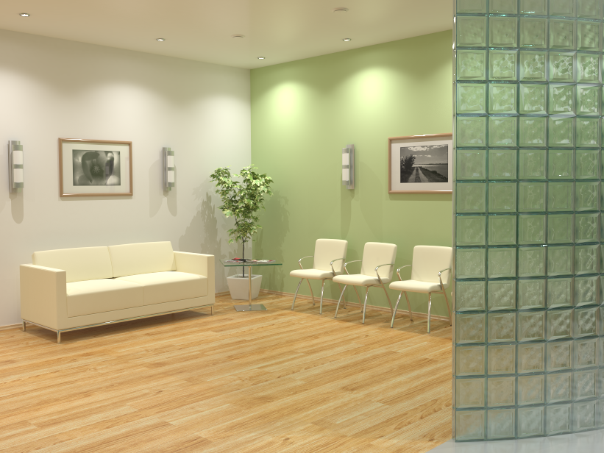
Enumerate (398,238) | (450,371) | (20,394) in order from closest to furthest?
(20,394) < (450,371) < (398,238)

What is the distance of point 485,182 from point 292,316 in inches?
172

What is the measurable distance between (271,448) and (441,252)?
4.10 metres

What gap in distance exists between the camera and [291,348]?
6.37 m

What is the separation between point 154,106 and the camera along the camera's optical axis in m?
8.54

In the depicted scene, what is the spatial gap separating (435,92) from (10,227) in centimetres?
509

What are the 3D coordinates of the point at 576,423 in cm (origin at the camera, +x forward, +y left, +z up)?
(424, -173, -125)

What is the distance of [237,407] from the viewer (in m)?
4.69

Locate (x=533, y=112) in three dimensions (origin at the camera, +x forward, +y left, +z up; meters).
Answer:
(4.03, -1.41, 0.70)

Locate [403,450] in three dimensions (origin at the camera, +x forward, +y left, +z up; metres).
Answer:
(3.95, -0.60, -1.33)

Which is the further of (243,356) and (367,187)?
(367,187)

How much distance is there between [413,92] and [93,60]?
391cm

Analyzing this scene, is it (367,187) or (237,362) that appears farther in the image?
(367,187)

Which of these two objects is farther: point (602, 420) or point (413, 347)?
point (413, 347)

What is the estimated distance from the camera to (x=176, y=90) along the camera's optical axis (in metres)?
8.79

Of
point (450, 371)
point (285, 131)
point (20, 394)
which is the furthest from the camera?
point (285, 131)

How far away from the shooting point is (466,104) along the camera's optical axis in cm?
397

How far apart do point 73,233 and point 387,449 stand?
5.16 metres

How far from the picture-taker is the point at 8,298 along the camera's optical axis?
284 inches

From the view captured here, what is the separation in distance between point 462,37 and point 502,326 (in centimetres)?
177

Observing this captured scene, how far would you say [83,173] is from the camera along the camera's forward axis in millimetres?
7816

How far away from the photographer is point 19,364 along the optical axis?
579 cm

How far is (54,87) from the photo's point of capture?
7.51 metres
